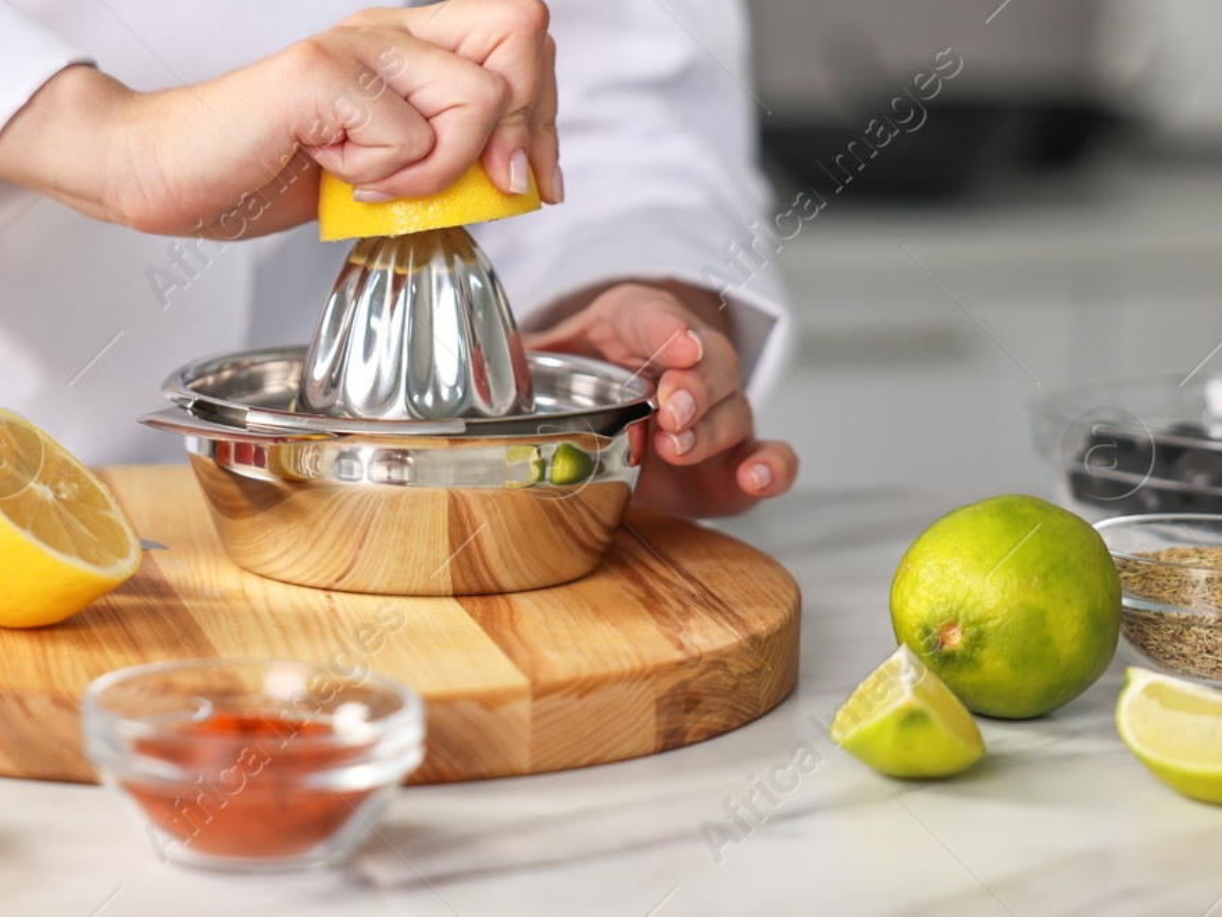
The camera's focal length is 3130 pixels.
Measured from the camera, the farther of the juicer metal bowl near (408, 480) and the glass bowl near (252, 757) is the juicer metal bowl.
End to end, the glass bowl near (252, 757) spans about nine centimetres.
Straight-line distance, the juicer metal bowl near (408, 480) to the glass bowl near (252, 757): twenty-one centimetres.
